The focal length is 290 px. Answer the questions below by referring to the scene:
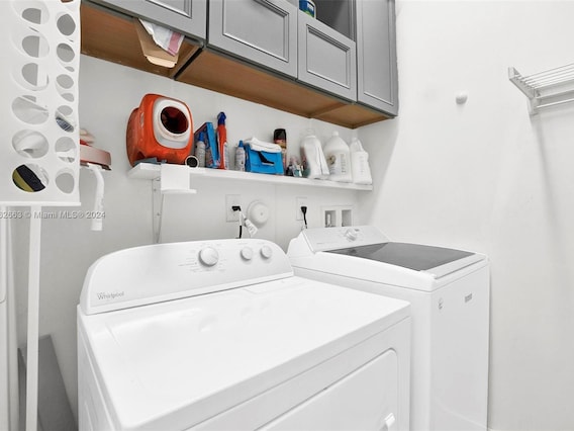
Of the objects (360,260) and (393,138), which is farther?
(393,138)

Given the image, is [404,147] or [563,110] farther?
[404,147]

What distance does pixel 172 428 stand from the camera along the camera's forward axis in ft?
1.56

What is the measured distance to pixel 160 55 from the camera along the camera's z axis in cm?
115

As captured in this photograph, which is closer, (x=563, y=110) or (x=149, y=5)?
(x=149, y=5)

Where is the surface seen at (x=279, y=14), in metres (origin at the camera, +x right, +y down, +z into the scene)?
(-0.03, -0.97, 1.42)

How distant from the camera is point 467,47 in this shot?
1.72 m

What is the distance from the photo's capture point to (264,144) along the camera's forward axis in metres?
1.60

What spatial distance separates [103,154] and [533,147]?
2.02m

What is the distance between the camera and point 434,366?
1041 millimetres

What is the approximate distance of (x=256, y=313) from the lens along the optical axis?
0.94 m

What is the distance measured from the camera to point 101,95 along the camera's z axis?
1.31 m

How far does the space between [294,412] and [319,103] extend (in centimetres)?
165

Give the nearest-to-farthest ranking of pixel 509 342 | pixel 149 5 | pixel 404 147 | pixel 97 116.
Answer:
pixel 149 5, pixel 97 116, pixel 509 342, pixel 404 147

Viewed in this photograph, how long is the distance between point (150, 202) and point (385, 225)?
1.54 metres

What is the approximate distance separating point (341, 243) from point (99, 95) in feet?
4.49

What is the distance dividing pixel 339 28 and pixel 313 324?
1902 mm

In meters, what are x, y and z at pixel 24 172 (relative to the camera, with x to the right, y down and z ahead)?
(-0.56, -0.09, 0.66)

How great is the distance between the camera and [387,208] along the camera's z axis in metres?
2.10

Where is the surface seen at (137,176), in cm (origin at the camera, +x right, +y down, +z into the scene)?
(-65, -17, 132)

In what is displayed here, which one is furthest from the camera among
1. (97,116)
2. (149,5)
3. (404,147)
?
(404,147)

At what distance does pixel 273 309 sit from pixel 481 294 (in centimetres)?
118

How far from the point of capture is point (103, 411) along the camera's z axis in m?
0.56
